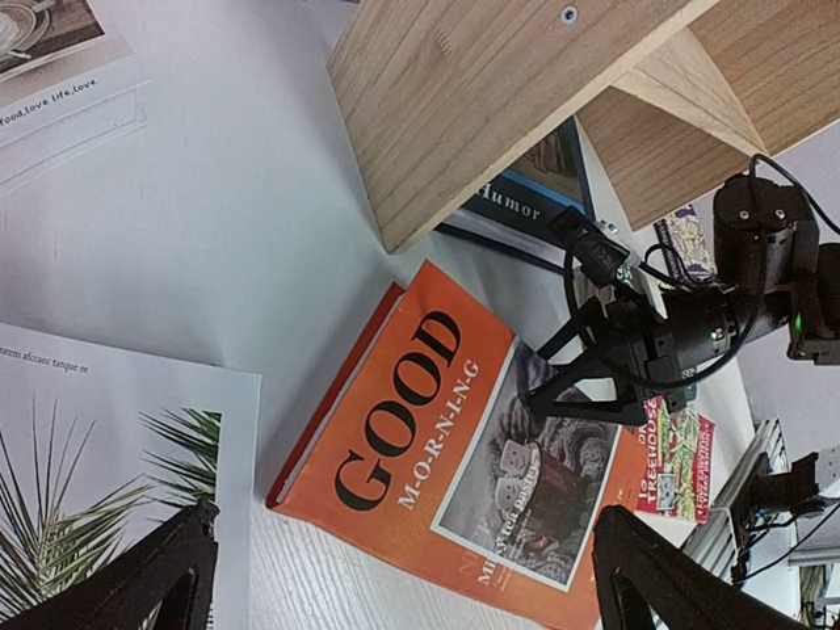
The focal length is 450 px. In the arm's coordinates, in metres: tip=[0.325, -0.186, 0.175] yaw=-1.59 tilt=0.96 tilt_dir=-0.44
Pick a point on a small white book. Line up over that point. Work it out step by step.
Small white book: pixel (118, 436)
Spot straight below the gripper: (255, 502)
Gap right in the image ≈ -0.077 m
Gap up in the image ≈ 0.025 m
Image right, in the arm's axes = (cos(yaw), sin(yaw)) = (cos(-1.59), sin(-1.59)) = (-0.019, -1.000)
Image up, in the arm's axes = (-sin(yaw), cos(yaw)) = (1.000, -0.019)
Move = gap right × image right + gap up × image up = -0.077 × (-0.019, -1.000) + 0.025 × (1.000, -0.019) = (0.026, 0.077) m
New position = tip + move = (0.325, -0.186) + (0.026, 0.077) = (0.351, -0.109) m
Length of the move = √(0.026² + 0.077²) = 0.081 m
Already lined up (within 0.02 m)? 0.081 ≥ 0.02, so no
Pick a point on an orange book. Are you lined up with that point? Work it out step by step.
Orange book: pixel (424, 462)
Spot straight below the gripper: (255, 502)
Gap right in the image ≈ 0.089 m
Gap up in the image ≈ 0.028 m
Image right, in the arm's axes = (cos(yaw), sin(yaw)) = (cos(-1.59), sin(-1.59)) = (-0.019, -1.000)
Image up, in the arm's axes = (-sin(yaw), cos(yaw)) = (1.000, -0.019)
Move = gap right × image right + gap up × image up = 0.089 × (-0.019, -1.000) + 0.028 × (1.000, -0.019) = (0.026, -0.090) m
New position = tip + move = (0.325, -0.186) + (0.026, -0.090) = (0.351, -0.276) m
Length of the move = √(0.026² + (-0.090)²) = 0.094 m
Lined up (within 0.02 m)? 0.094 ≥ 0.02, so no
